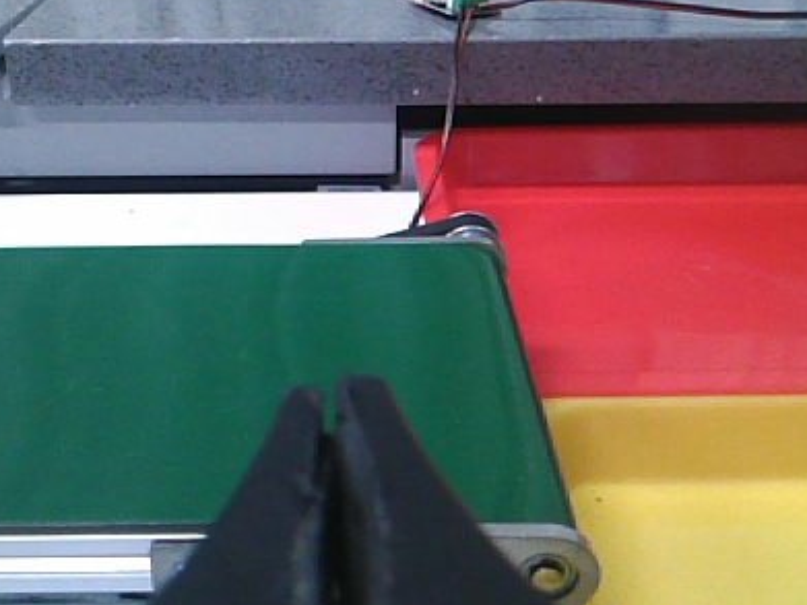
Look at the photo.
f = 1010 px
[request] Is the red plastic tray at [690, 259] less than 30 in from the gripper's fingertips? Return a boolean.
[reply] True
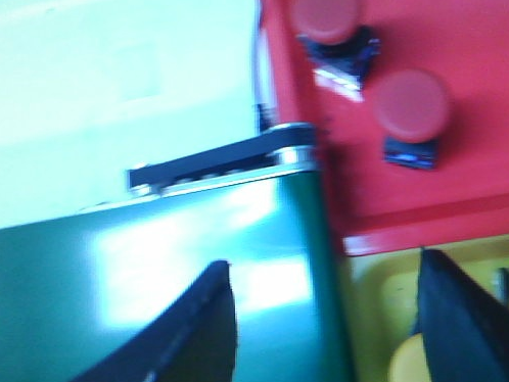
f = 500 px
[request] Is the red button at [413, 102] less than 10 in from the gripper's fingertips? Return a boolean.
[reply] True
